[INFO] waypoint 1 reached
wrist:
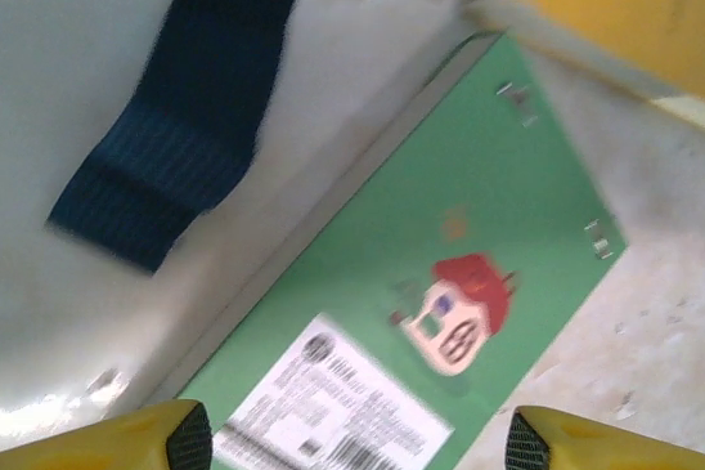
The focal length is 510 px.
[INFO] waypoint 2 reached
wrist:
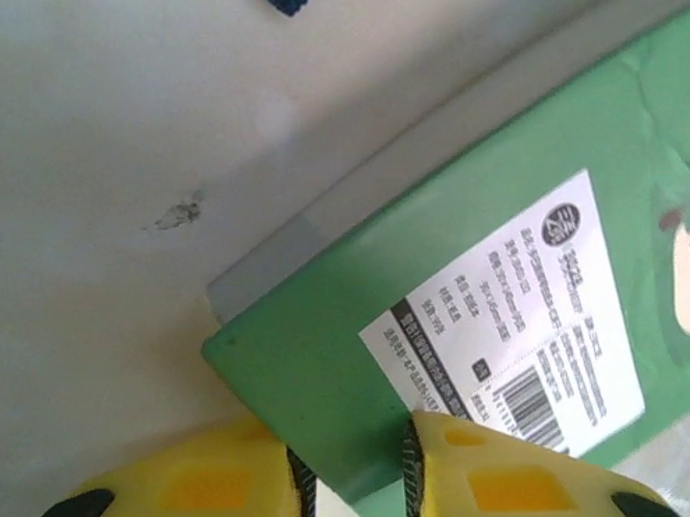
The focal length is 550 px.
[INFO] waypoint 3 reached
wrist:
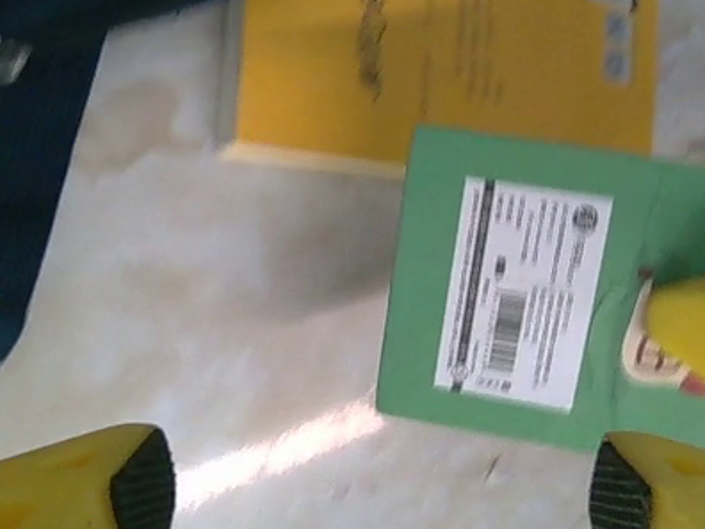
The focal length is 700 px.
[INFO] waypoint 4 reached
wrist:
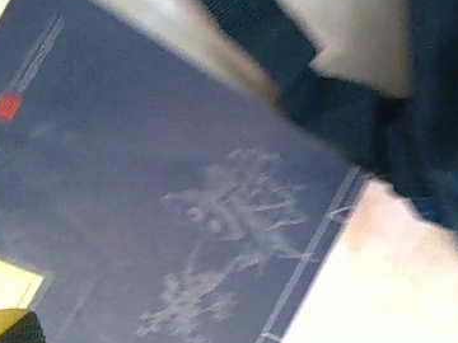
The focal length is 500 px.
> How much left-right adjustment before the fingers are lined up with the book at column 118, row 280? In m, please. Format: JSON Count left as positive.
{"left_m": 0.047}
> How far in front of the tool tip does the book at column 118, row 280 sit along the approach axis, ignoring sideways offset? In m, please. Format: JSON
{"estimate_m": 0.057}
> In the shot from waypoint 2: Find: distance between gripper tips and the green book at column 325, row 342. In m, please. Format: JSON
{"estimate_m": 0.029}
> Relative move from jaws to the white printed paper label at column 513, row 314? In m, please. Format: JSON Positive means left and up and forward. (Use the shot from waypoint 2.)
{"left_m": -0.023, "up_m": 0.024, "forward_m": 0.002}
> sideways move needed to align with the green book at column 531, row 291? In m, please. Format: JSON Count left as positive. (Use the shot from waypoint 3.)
{"left_m": -0.042}
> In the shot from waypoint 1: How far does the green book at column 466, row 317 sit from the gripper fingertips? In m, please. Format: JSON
{"estimate_m": 0.063}
